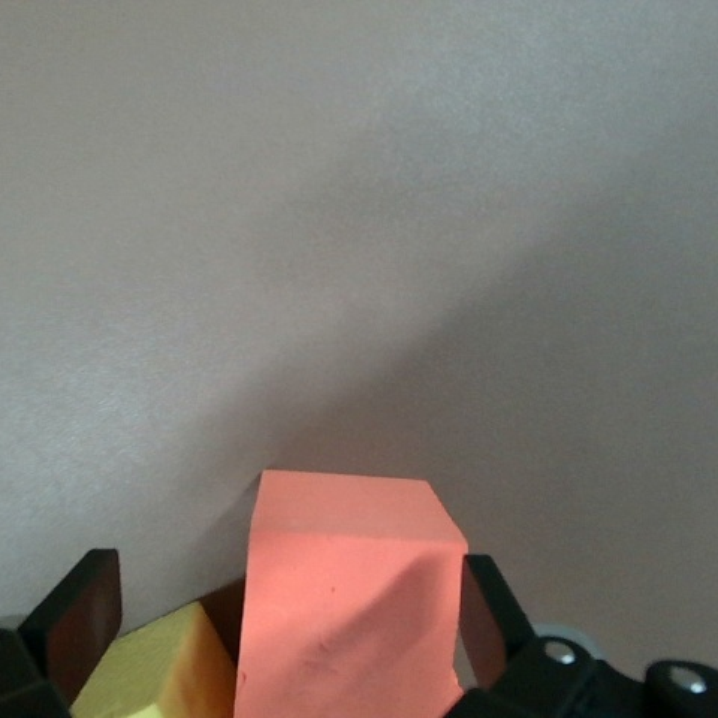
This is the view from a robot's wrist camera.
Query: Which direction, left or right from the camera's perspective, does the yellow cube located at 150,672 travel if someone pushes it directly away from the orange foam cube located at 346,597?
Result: Left.
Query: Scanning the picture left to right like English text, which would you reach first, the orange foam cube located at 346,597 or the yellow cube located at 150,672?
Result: The yellow cube.
